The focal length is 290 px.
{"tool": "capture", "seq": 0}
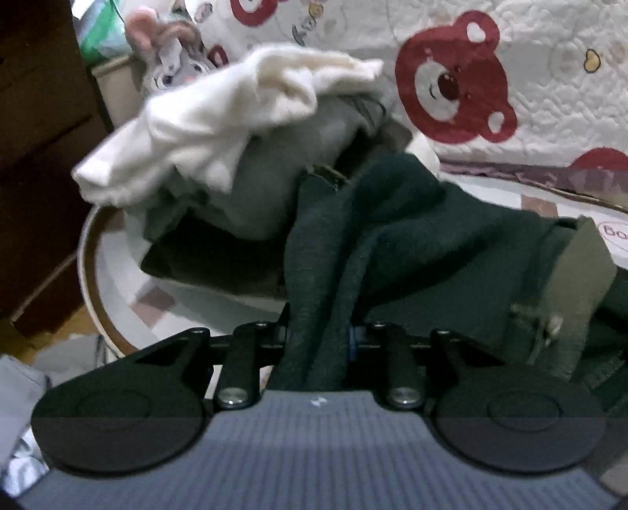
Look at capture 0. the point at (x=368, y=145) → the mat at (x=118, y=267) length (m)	0.40
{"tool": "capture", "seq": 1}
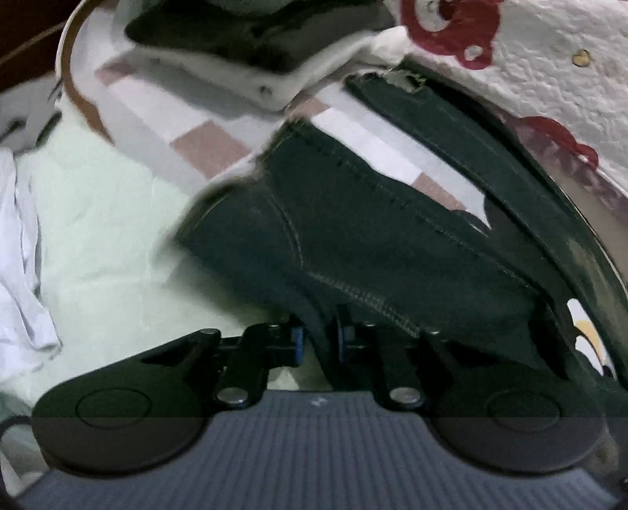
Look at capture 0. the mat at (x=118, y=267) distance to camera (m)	0.38
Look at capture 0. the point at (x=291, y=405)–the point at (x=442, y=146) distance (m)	0.54
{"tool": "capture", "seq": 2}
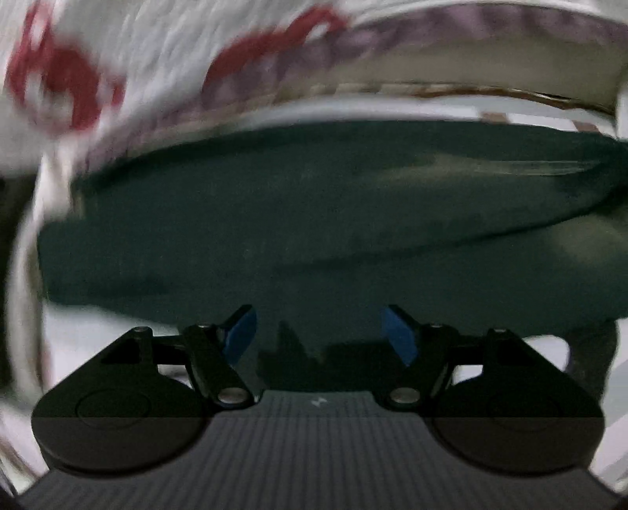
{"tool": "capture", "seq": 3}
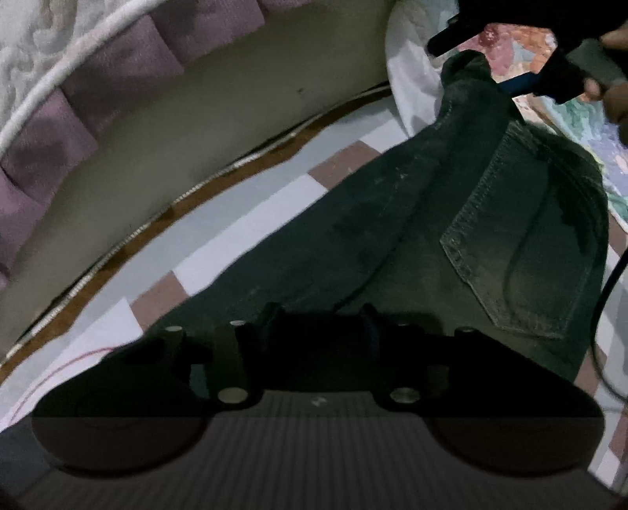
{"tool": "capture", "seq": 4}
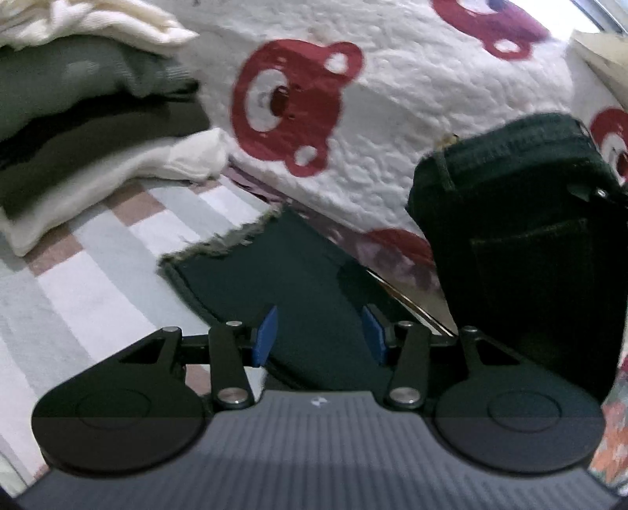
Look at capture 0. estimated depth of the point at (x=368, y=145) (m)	0.31
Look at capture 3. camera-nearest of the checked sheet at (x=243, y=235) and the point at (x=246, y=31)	point at (x=246, y=31)
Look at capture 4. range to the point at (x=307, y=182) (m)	0.48
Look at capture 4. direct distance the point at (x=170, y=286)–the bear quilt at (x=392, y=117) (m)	0.37
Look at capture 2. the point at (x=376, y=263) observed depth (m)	0.23
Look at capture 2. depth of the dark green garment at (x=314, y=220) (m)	0.26
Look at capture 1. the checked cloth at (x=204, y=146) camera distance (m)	0.24
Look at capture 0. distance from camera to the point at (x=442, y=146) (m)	0.49
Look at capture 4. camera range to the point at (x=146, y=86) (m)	0.22
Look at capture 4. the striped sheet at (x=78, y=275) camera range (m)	0.21
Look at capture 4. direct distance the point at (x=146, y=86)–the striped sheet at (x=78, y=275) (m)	0.19
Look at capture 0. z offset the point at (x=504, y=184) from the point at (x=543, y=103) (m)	0.10
